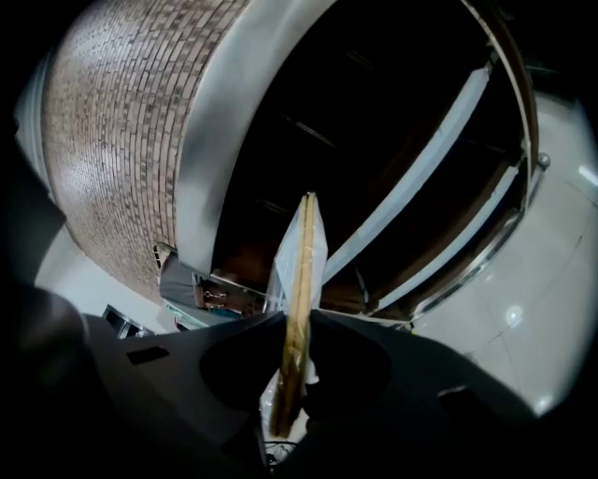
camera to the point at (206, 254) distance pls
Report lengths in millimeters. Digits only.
229
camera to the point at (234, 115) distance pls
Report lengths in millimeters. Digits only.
111
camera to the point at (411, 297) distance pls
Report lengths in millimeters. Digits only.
503
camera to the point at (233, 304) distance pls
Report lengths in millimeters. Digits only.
407
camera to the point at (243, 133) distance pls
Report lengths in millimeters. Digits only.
123
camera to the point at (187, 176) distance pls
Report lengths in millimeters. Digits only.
147
